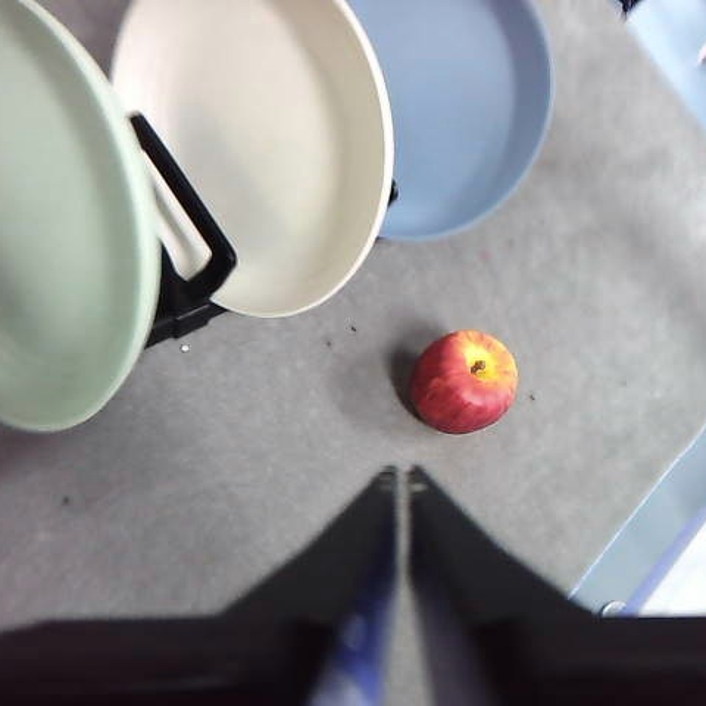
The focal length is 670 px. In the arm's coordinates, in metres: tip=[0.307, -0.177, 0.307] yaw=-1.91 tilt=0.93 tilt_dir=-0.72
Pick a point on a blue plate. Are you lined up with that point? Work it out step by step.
Blue plate: at (465, 62)
Where the gripper would land if it went straight down: (166, 628)
Gap right in the image ≈ 0.121 m
Gap up in the image ≈ 0.353 m
Image right, in the arm's axes = (cos(yaw), sin(yaw)) = (cos(-1.91), sin(-1.91)) = (-0.333, -0.943)
Image up, in the arm's axes = (-sin(yaw), cos(yaw)) = (0.943, -0.333)
Move = gap right × image right + gap up × image up = 0.121 × (-0.333, -0.943) + 0.353 × (0.943, -0.333) = (0.293, -0.232) m
Target = tip + move = (0.307, -0.177) + (0.293, -0.232) = (0.600, -0.409) m
Distance to move = √(0.293² + (-0.232)²) = 0.374 m
Lined up (within 0.02 m)? 0.374 ≥ 0.02, so no
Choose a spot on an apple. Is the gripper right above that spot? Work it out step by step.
Apple: at (465, 381)
Where the gripper would land if it went straight down: (166, 628)
Gap right in the image ≈ 0.157 m
Gap up in the image ≈ 0.152 m
Image right, in the arm's axes = (cos(yaw), sin(yaw)) = (cos(-1.91), sin(-1.91)) = (-0.333, -0.943)
Image up, in the arm's axes = (-sin(yaw), cos(yaw)) = (0.943, -0.333)
Move = gap right × image right + gap up × image up = 0.157 × (-0.333, -0.943) + 0.152 × (0.943, -0.333) = (0.091, -0.199) m
Target = tip + move = (0.307, -0.177) + (0.091, -0.199) = (0.398, -0.376) m
Distance to move = √(0.091² + (-0.199)²) = 0.219 m
Lined up (within 0.02 m)? 0.219 ≥ 0.02, so no
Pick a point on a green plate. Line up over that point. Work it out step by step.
Green plate: at (43, 246)
Where the gripper would land if it went straight down: (166, 628)
Gap right in the image ≈ -0.095 m
Gap up in the image ≈ 0.152 m
Image right, in the arm's axes = (cos(yaw), sin(yaw)) = (cos(-1.91), sin(-1.91)) = (-0.333, -0.943)
Image up, in the arm's axes = (-sin(yaw), cos(yaw)) = (0.943, -0.333)
Move = gap right × image right + gap up × image up = -0.095 × (-0.333, -0.943) + 0.152 × (0.943, -0.333) = (0.175, 0.039) m
Target = tip + move = (0.307, -0.177) + (0.175, 0.039) = (0.482, -0.138) m
Distance to move = √(0.175² + 0.039²) = 0.179 m
Lined up before the move (within 0.02 m)? 0.179 ≥ 0.02, so no
